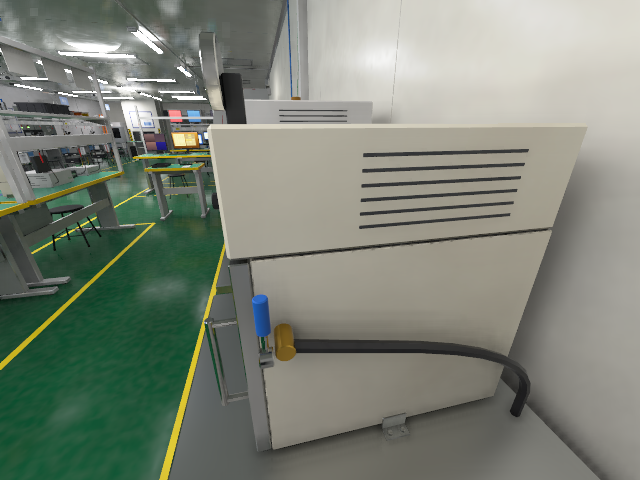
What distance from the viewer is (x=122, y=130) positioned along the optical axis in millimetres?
13045

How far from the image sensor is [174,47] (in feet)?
15.198

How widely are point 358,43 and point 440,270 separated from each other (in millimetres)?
1228

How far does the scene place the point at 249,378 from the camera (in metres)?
0.358

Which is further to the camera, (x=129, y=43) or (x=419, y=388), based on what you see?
(x=129, y=43)

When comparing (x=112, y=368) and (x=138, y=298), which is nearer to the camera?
(x=112, y=368)

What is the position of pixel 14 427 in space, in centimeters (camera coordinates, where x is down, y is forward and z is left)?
(88.1, 124.9, 143.5)

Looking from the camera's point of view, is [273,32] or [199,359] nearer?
[199,359]

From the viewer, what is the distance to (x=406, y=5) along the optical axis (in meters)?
0.806

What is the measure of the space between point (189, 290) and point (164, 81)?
8.361 m

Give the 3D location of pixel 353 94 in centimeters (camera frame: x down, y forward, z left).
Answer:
(-70.8, 129.3, -16.3)

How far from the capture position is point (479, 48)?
0.566m

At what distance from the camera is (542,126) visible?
1.023ft

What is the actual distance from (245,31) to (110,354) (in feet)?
14.383

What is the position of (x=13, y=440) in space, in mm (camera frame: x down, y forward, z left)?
(903, 1196, 1380)

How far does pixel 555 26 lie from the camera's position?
42.3 centimetres

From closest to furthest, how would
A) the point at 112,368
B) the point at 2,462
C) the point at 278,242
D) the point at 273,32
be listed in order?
the point at 278,242
the point at 2,462
the point at 112,368
the point at 273,32

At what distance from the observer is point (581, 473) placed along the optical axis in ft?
1.331

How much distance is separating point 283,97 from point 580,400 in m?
4.659

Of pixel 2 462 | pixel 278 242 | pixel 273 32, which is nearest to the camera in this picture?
pixel 278 242

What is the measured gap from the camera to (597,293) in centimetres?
40.1

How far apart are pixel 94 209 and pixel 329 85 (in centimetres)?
323.7

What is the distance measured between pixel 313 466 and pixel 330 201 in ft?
1.368
